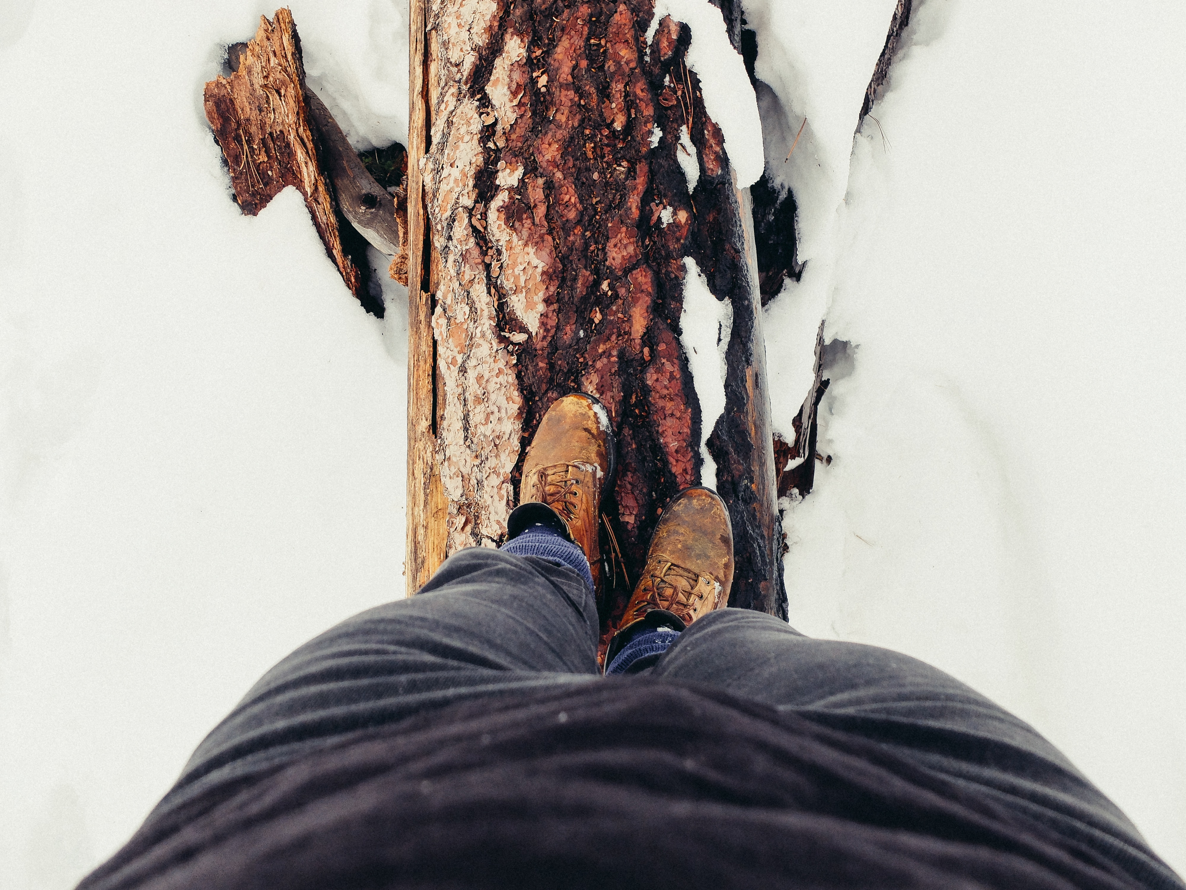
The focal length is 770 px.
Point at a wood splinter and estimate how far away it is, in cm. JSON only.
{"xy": [297, 149], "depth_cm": 116.7}
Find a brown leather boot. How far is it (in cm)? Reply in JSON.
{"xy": [572, 469], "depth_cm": 91.9}
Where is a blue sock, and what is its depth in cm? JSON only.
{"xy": [549, 550], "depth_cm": 87.7}
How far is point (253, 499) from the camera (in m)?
1.288
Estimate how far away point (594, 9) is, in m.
0.935
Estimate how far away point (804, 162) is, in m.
1.136
